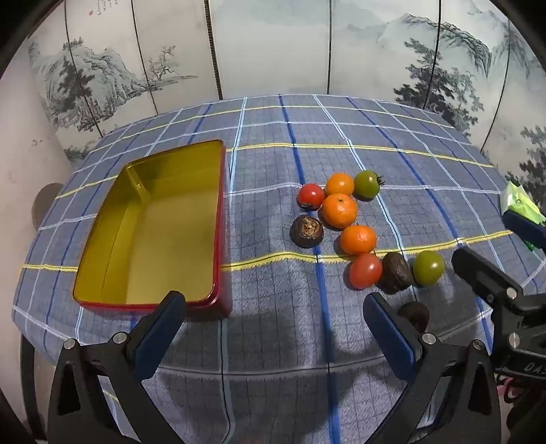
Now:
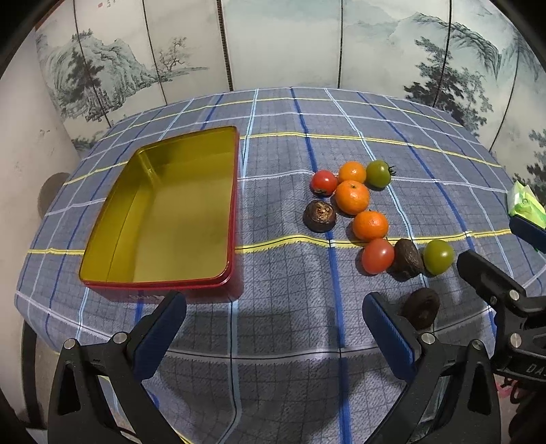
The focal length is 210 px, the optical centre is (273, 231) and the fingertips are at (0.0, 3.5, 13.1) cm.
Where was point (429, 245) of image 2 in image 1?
[419, 256]
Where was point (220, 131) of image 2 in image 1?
[206, 146]
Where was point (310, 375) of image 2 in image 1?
[298, 391]
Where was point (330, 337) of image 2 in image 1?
[317, 354]
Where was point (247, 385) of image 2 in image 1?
[239, 400]
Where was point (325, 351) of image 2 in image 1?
[313, 368]
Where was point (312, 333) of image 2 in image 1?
[299, 350]
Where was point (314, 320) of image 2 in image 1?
[301, 338]
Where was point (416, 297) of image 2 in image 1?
[405, 311]
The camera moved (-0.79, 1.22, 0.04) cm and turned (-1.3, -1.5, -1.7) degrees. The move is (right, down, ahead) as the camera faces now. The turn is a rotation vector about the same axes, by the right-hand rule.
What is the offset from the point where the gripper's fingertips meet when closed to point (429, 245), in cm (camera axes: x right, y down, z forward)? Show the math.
Match in image 1: (419, 256)
Lens distortion: too large to triangulate
Depth ≈ 17.2 cm
Right of the camera ≈ 16.1 cm
Down from the camera ≈ 1.5 cm
Offset = (right, down, depth) - fingertips = (16.1, 1.5, 17.2) - (0.0, 3.5, 13.1) = (16.1, -2.0, 4.1) cm
Would closing now pinch that exact spot? no
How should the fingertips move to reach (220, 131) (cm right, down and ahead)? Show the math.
Match in image 1: (206, 146)
Lens distortion: too large to triangulate
Depth ≈ 26.9 cm
Right of the camera ≈ -7.5 cm
Down from the camera ≈ -14.3 cm
Offset = (right, down, depth) - fingertips = (-7.5, -14.3, 26.9) - (0.0, 3.5, 13.1) = (-7.5, -17.8, 13.8) cm
Would closing now pinch that exact spot? no
